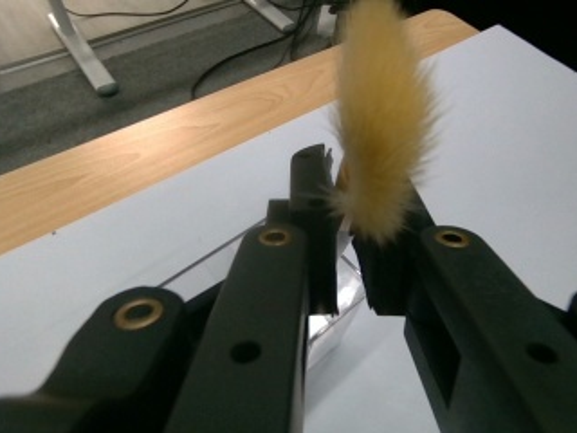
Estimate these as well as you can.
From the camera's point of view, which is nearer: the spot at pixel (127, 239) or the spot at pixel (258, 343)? spot at pixel (258, 343)
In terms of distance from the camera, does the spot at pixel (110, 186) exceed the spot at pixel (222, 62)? No.
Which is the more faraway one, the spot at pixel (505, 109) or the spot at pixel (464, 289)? spot at pixel (505, 109)
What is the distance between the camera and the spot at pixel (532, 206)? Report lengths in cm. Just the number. 34.8
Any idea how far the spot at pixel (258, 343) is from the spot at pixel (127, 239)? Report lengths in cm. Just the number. 27.9
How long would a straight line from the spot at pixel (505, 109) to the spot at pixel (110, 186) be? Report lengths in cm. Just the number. 42.0
